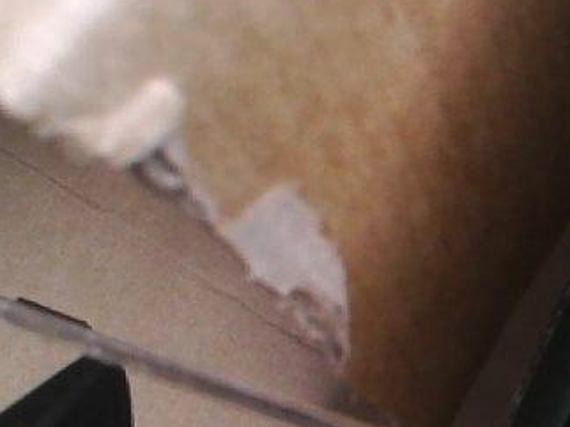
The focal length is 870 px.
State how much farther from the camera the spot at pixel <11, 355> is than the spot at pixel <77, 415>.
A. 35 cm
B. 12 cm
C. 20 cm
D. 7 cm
C.
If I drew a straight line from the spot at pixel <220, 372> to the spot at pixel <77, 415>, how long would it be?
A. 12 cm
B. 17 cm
B.
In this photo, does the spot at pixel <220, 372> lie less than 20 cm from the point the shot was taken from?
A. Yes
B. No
B.
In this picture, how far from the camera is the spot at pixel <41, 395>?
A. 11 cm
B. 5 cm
A.
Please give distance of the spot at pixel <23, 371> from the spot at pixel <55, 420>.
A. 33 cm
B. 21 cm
B.
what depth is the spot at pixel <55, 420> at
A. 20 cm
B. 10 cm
B.
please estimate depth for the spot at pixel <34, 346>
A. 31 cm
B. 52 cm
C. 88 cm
A.
